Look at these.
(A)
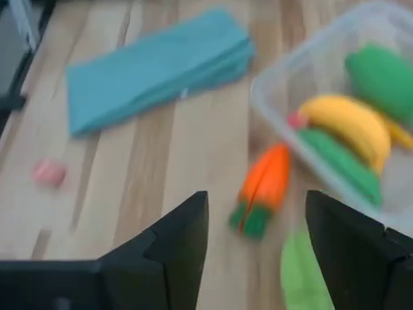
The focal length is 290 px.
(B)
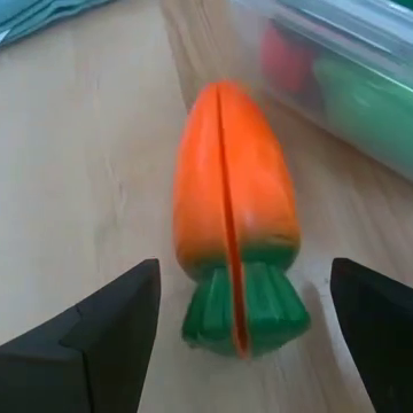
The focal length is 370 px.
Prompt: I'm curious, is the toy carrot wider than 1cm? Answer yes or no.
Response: yes

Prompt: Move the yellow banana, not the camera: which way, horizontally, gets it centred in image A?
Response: left

